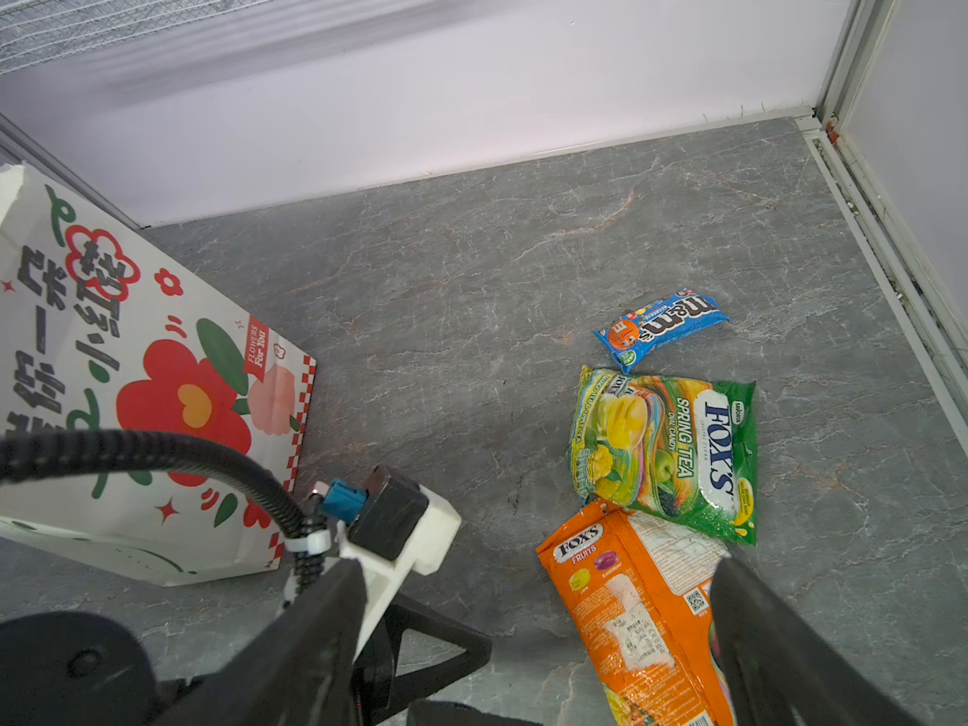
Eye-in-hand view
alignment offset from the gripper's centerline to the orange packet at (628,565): Right by 7 cm; down by 18 cm
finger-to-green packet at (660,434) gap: 25 cm
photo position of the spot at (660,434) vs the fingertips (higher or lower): Higher
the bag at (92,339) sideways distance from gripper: Left by 28 cm
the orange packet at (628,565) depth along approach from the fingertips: 13 cm
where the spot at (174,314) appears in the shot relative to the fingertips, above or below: Above
